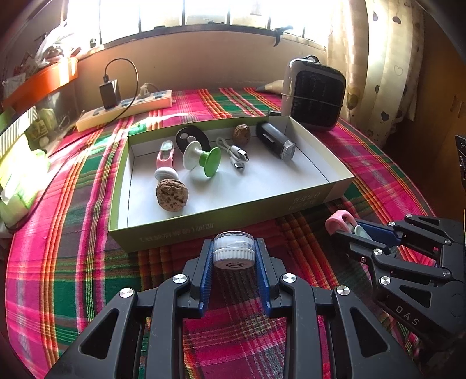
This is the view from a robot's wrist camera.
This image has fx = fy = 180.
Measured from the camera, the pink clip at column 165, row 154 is 191 millimetres away.
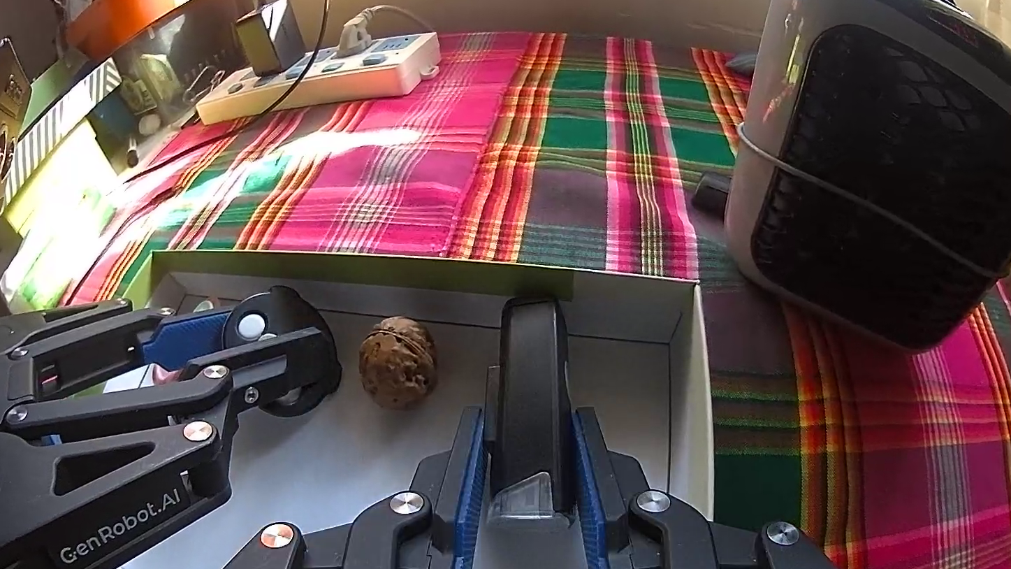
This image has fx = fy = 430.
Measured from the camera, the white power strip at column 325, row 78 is 268 millimetres away.
